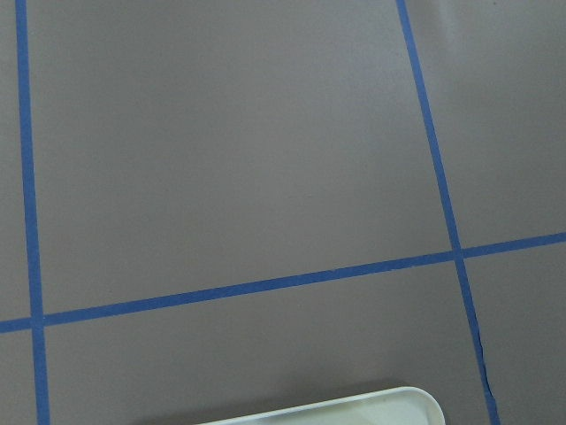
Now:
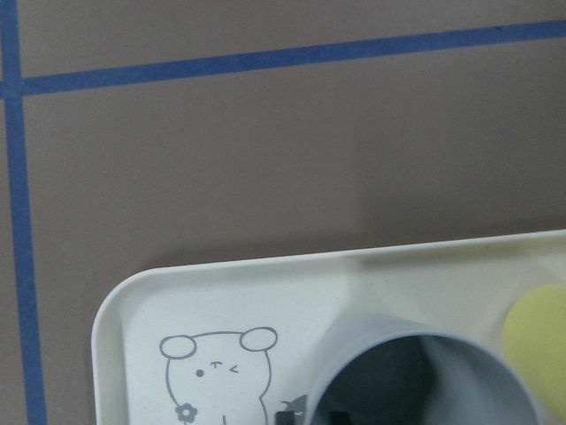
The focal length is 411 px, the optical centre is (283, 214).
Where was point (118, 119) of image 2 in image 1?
[106, 338]
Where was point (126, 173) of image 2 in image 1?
[111, 372]
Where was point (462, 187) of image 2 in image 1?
[314, 367]
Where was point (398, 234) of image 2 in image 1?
[278, 399]
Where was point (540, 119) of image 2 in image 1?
[357, 322]
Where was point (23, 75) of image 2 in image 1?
[44, 313]
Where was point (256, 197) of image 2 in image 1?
[192, 382]
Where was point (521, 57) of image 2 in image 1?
[345, 286]
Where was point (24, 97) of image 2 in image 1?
[45, 327]
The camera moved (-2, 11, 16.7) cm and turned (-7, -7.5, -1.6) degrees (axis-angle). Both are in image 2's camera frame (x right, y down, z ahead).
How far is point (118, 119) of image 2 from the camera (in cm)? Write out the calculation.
Match in image 1: (106, 338)
Lens distortion: small
Without the rotation = (106, 338) rotated by (7, 7.5, 1.6) degrees = (168, 277)
Disparity in y = 277 - 119 = 158 px
Pixels from centre = 277 - 214 = 63 px
Depth = (focal length * move down - pixels from centre * move ahead) / disparity = (411 * 11 - 63 * 16.7) / 158 = (4521 - 1052.1) / 158 = 3468.9 / 158 = 22.0 cm
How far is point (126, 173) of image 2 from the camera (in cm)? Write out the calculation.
Match in image 1: (111, 372)
Lens distortion: small
Without the rotation = (111, 372) rotated by (7, 7.5, 1.6) degrees = (173, 307)
Disparity in y = 307 - 173 = 134 px
Pixels from centre = 307 - 214 = 93 px
Depth = (focal length * move down - pixels from centre * move ahead) / disparity = (411 * 11 - 93 * 16.7) / 134 = (4521 - 1553.1) / 134 = 2967.9 / 134 = 22.1 cm
